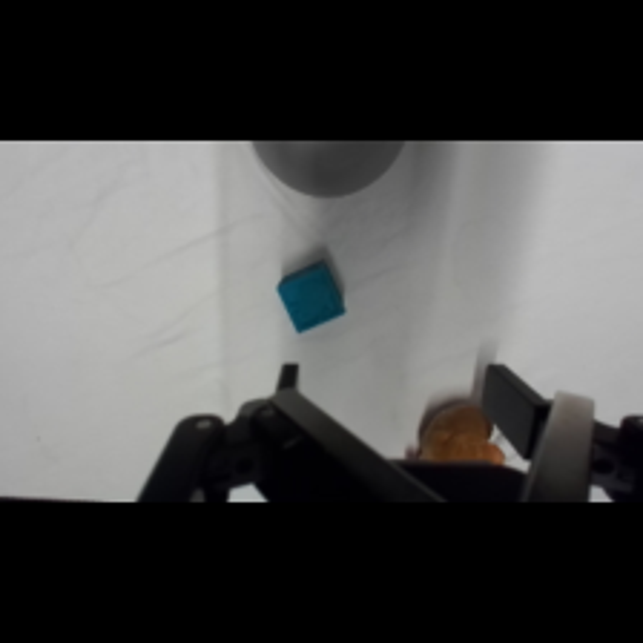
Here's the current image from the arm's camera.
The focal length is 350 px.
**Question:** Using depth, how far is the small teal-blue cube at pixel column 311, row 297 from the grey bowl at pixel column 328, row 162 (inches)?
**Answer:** I get 5.6 in.

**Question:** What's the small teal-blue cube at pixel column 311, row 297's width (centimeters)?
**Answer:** It's about 6.1 cm across.

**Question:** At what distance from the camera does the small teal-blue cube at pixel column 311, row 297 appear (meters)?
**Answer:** It's roughly 0.360 m from the lens.

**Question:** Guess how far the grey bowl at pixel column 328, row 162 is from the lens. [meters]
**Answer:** Approximately 0.362 m.

